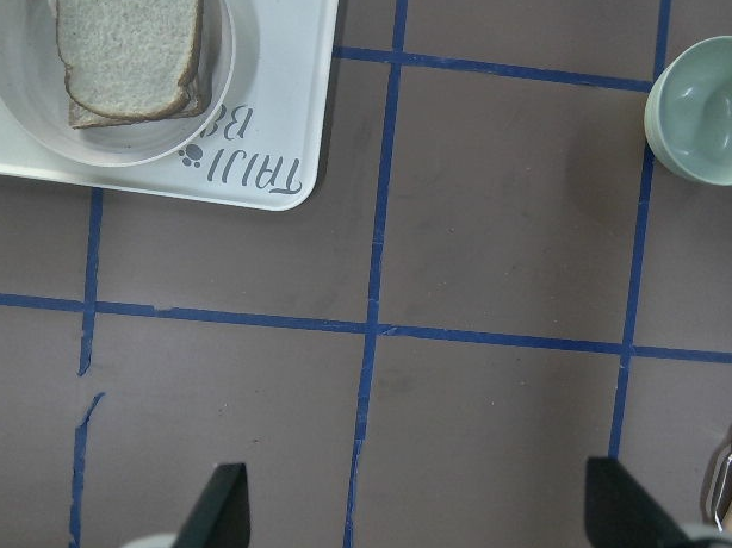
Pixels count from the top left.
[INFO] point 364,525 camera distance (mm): 511
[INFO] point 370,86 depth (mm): 482
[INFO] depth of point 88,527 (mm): 495
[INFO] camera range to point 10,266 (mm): 478
